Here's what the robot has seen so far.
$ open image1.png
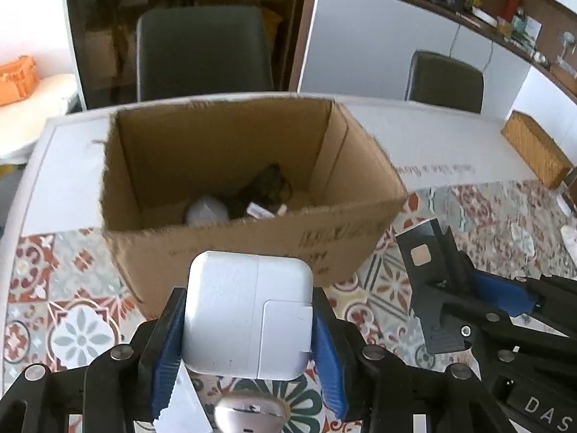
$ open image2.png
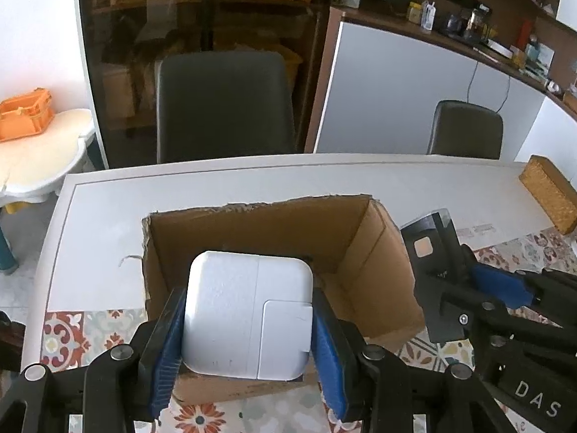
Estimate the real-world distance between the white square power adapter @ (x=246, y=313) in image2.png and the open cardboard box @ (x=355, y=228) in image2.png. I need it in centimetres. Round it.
27 cm
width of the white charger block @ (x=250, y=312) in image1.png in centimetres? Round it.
4 cm
